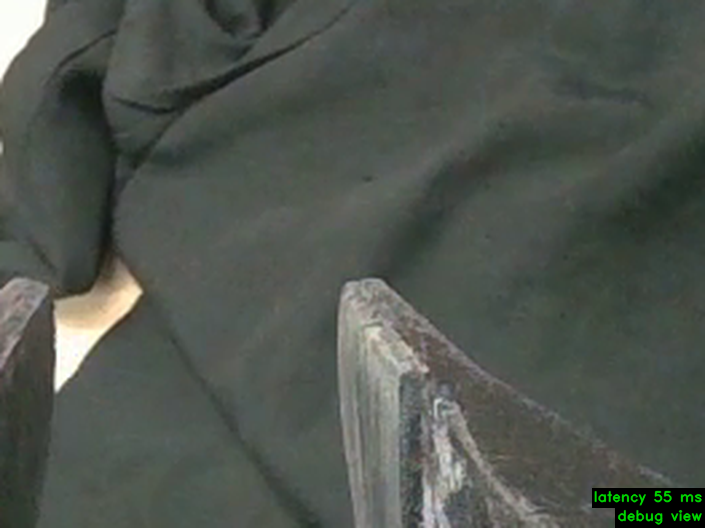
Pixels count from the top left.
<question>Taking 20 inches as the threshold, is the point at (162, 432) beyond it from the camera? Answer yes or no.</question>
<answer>No.</answer>
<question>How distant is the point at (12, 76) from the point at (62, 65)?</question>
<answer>0.6 inches.</answer>
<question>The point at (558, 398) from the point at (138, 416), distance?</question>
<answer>4.7 inches.</answer>
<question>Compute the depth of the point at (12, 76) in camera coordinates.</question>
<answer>12.5 inches.</answer>
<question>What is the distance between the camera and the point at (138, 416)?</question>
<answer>12.3 inches.</answer>
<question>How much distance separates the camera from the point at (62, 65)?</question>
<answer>12.4 inches.</answer>
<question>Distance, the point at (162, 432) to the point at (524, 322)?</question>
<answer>4.1 inches.</answer>
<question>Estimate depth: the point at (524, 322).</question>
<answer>10.0 inches.</answer>
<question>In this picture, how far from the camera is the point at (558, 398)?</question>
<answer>9.8 inches.</answer>
